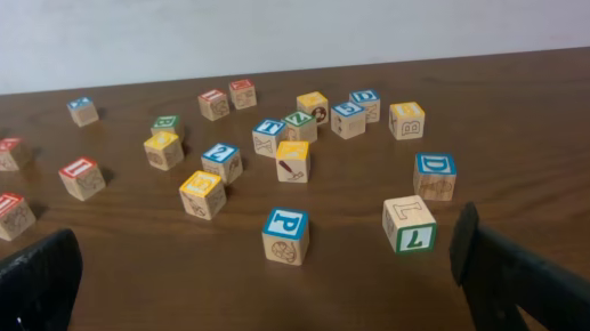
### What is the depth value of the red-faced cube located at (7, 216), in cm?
About 34.3 cm.

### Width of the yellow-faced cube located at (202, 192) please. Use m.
Somewhere near 0.047 m.

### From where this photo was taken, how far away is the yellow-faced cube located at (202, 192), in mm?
That's 332 mm.

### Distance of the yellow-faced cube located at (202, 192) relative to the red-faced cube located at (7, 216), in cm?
18.7 cm

